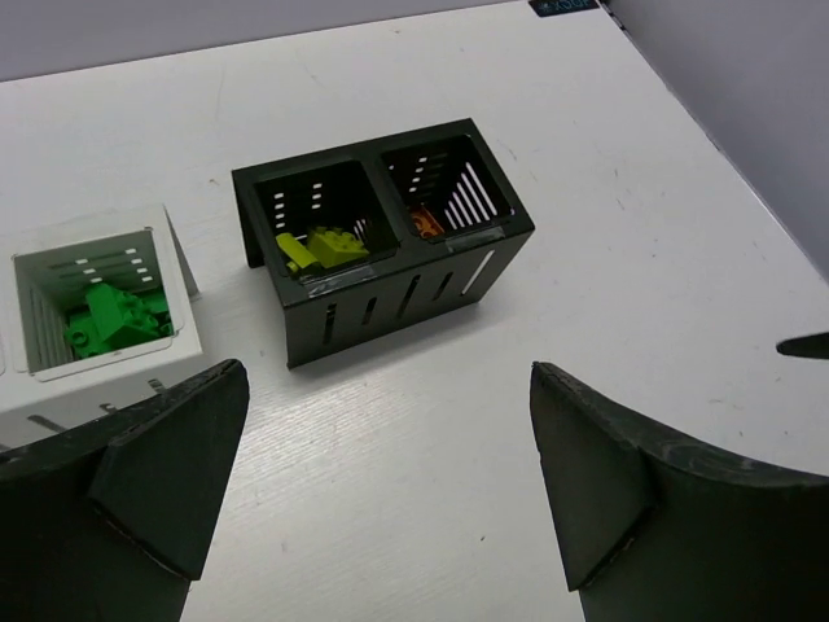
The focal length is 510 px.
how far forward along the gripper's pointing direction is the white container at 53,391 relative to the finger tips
5.4 cm

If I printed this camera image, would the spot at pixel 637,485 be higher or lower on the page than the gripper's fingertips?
lower

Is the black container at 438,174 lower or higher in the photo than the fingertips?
higher

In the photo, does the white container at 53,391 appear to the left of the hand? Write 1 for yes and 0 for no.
1

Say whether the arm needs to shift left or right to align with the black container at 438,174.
right

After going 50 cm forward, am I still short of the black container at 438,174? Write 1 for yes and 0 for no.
0

